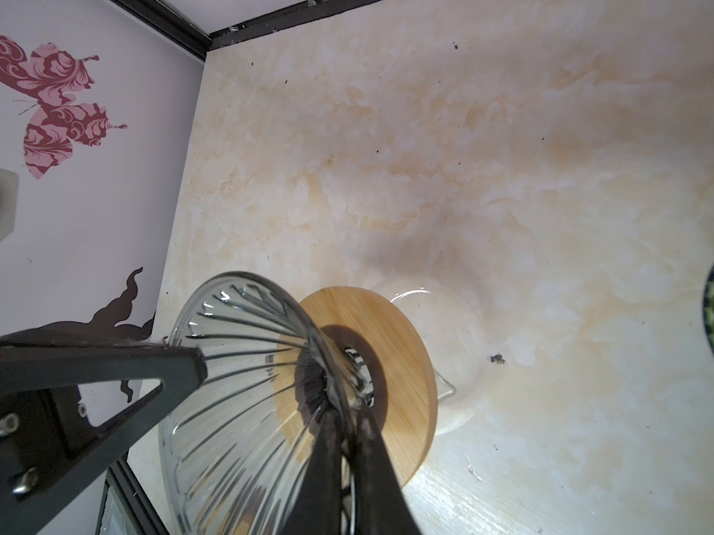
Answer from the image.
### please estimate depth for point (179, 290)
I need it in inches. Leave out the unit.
19.3

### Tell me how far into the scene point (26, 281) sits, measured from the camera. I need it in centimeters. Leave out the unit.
43.4

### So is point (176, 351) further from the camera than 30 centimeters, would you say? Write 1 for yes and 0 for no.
0

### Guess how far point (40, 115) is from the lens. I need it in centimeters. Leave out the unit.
40.1

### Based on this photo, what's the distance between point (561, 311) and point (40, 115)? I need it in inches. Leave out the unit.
26.0

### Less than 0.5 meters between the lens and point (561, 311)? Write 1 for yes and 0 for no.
1

